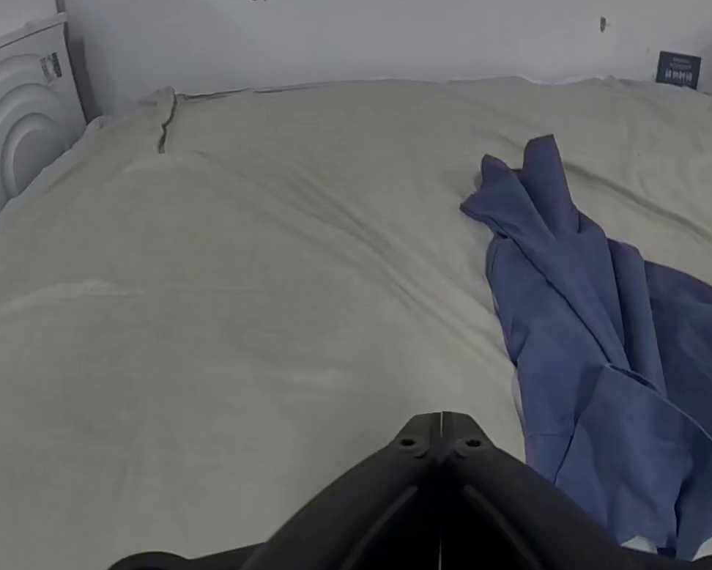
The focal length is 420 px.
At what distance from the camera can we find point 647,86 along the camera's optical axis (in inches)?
33.77

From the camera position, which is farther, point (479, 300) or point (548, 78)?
point (548, 78)

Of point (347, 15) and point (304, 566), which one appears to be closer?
point (304, 566)

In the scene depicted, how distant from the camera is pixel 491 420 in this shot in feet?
0.965

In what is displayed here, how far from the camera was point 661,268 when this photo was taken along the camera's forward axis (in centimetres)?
36.8

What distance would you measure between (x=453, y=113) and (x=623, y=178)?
0.366 m

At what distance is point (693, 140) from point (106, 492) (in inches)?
40.34

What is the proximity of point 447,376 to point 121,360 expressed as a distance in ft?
0.999

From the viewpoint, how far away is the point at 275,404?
330 mm

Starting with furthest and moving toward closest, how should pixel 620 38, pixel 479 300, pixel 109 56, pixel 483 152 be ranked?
pixel 109 56, pixel 620 38, pixel 483 152, pixel 479 300

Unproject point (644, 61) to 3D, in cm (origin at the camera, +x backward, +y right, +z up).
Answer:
(-92.8, 86.0, 67.5)

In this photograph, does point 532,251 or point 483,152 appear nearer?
point 532,251

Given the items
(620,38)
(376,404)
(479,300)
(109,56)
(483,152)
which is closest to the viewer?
(376,404)

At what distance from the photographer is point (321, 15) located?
3.172ft

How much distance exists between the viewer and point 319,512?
7.3 centimetres

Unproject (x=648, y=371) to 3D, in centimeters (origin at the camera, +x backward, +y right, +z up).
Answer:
(-27.8, 23.2, -7.8)

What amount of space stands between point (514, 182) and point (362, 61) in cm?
79.8

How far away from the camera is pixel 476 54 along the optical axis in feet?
3.274

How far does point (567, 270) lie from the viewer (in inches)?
13.91

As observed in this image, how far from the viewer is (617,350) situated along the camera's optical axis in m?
0.294

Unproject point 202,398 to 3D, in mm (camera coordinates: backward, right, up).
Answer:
(-338, -132, -97)

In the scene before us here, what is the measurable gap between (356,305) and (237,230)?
0.199 meters

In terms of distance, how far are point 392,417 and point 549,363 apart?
13.1 cm
